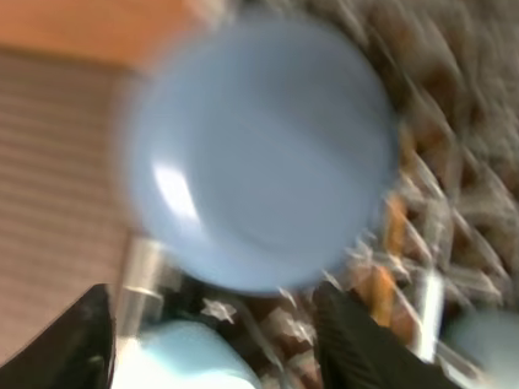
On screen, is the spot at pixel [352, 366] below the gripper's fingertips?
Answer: Yes.
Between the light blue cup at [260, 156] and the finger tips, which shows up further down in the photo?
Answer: The finger tips.
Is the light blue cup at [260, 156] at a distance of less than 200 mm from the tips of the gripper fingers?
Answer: Yes.
